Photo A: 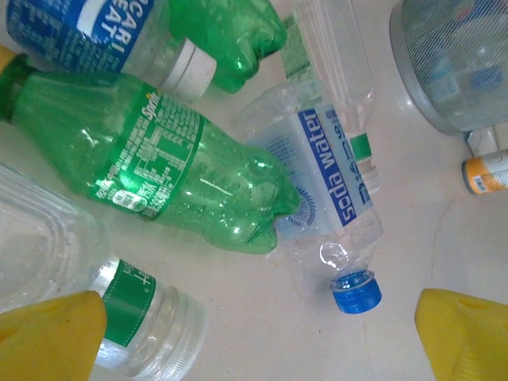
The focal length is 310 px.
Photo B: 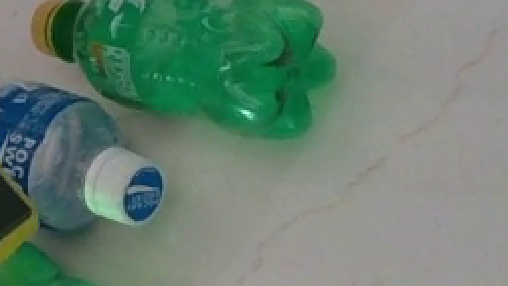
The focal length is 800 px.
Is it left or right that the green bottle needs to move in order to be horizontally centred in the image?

right

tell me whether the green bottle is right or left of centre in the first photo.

left

